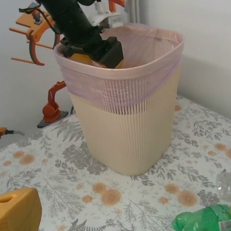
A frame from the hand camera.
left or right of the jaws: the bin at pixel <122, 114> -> left
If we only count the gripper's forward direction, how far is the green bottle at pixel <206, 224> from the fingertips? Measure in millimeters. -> around 217mm
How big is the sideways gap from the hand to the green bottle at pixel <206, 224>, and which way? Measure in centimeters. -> 12.7cm right
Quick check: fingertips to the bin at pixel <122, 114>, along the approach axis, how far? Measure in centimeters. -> around 34.9cm
